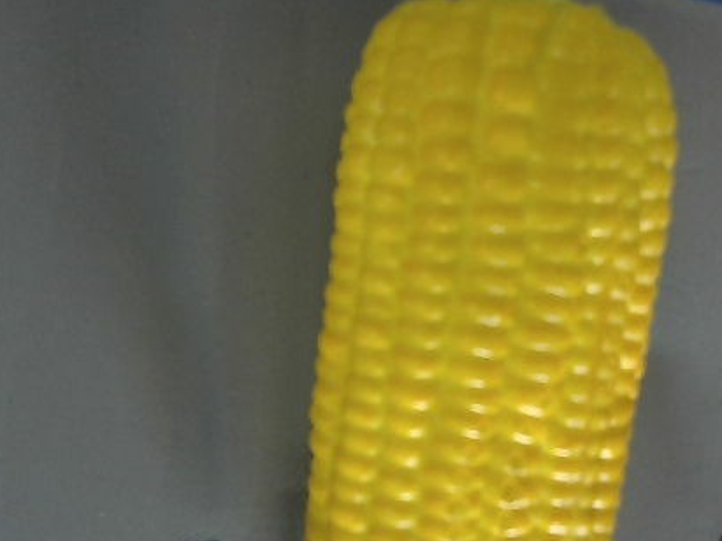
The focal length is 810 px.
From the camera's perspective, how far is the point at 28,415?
149 mm

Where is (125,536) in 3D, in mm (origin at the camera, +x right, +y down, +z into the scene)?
(-43, 49, 153)

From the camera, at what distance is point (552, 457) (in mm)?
110

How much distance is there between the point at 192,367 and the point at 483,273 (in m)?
0.066

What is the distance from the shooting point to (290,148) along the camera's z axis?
14.7 cm

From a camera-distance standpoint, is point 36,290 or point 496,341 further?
point 36,290

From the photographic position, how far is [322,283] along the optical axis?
15.0cm

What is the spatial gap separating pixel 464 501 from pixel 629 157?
0.051 meters

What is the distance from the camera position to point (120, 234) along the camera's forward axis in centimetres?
14.7

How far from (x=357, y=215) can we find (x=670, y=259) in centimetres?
7.1

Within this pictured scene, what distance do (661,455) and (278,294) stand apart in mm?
82

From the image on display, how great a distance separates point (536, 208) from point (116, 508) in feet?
0.319

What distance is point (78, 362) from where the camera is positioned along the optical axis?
0.488ft

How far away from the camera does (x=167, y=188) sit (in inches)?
5.76

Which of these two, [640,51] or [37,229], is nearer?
[640,51]

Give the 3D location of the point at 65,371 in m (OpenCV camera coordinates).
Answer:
(-0.053, 0.018, 0.149)

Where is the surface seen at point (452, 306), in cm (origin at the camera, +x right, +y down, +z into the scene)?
(1.2, 0.5, 10.8)

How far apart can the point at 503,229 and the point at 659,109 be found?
2.8 cm

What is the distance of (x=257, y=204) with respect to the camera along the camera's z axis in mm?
147

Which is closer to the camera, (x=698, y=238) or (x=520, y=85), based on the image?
(x=520, y=85)

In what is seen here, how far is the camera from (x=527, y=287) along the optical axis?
0.348 feet
